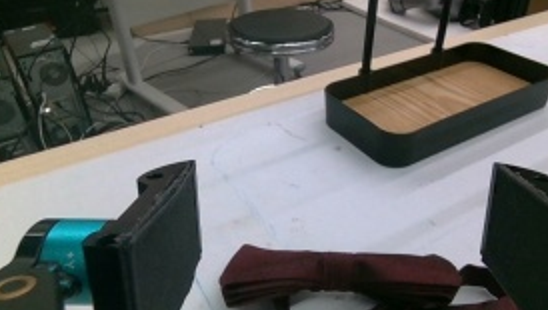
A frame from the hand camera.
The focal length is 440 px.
Input: Is the spot at (131, 65) located more distant from the camera compared to the spot at (29, 159)?
Output: yep
Input: In this picture, how far from the camera is the spot at (431, 65)? [cm]
Output: 42.0 cm
Input: Depth to the spot at (415, 187), please. [cm]
Output: 29.8 cm
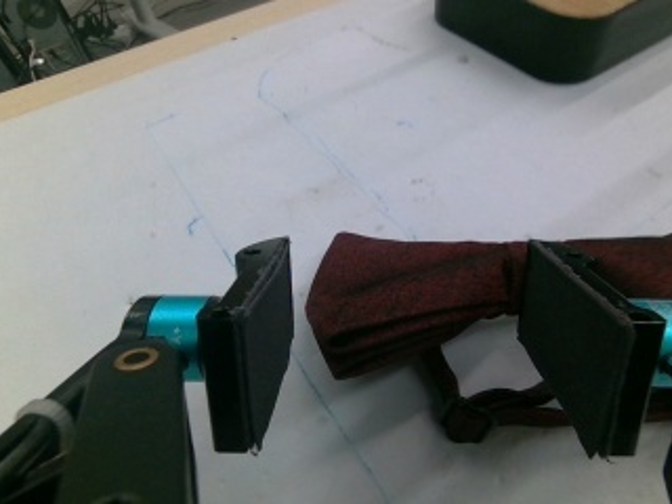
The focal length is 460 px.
Input: Is the spot at (286, 47) located more distant from the camera compared to the spot at (169, 288)?
Output: yep
Input: In this picture, how far from the camera is the spot at (3, 326)? [cm]
Output: 14.9 cm
Input: Depth to the spot at (538, 70), please. [cm]
Output: 19.8 cm
